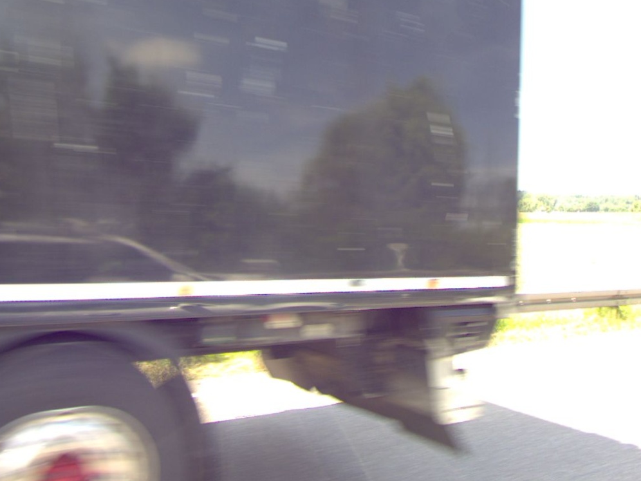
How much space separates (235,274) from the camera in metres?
2.66

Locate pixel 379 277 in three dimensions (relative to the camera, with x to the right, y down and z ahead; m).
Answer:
(0.28, 0.17, 3.08)

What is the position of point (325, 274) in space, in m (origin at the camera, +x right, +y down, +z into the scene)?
(0.02, 0.15, 2.89)

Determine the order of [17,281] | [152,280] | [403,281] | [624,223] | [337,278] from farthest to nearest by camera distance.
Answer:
1. [624,223]
2. [403,281]
3. [337,278]
4. [152,280]
5. [17,281]

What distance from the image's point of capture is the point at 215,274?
258 cm

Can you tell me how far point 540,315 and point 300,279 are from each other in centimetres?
234

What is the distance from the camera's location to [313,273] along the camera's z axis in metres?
2.85

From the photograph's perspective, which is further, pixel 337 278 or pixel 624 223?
pixel 624 223

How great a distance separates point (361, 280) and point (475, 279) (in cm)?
78

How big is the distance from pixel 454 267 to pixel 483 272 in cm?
37

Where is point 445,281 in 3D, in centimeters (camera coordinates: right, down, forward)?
(65, 21, 335)

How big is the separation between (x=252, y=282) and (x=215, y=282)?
0.18 m

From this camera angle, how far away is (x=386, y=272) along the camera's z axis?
3096mm

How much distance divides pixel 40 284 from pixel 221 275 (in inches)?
27.8

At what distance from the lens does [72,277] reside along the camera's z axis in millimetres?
2243

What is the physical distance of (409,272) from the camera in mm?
3169

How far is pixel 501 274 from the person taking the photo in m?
3.57

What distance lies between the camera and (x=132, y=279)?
7.82ft

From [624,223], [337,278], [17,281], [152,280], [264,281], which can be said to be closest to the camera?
[17,281]

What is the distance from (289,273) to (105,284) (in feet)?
2.64

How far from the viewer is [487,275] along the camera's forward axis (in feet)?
11.5

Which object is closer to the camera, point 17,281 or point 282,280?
point 17,281

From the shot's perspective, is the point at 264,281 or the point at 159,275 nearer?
the point at 159,275
